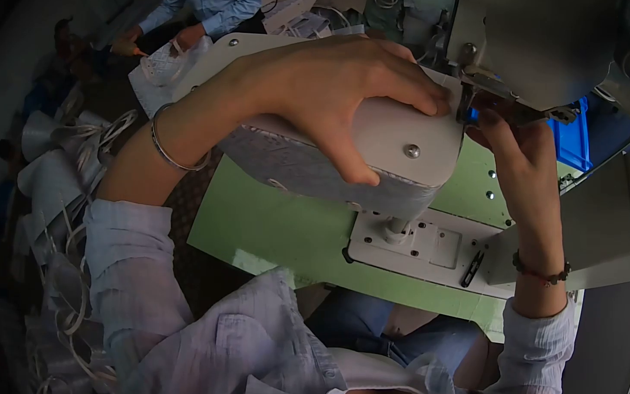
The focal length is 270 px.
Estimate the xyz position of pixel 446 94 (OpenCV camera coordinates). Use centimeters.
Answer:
(11.3, -9.2, 20.1)

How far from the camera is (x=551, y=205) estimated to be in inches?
5.63

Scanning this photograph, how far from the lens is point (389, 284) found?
0.59 metres

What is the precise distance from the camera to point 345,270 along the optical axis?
2.060 feet

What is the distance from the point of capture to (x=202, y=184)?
783 millimetres

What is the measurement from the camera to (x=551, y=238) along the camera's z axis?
0.485ft

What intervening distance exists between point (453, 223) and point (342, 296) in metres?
0.34

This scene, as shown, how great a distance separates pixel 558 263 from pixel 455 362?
0.56 meters

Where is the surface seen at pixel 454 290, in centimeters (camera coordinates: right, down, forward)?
(33.1, 22.8, 54.8)

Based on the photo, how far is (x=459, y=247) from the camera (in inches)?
22.78

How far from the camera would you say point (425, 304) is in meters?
0.56

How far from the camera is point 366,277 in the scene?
2.016 feet

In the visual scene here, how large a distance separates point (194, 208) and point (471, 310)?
825 millimetres

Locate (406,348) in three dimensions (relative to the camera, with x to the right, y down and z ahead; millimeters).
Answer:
(218, 386, 561)

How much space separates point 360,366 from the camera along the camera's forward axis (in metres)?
0.26

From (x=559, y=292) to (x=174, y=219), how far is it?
34.91 inches

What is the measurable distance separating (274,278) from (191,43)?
0.86m

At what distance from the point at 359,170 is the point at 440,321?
0.64 metres
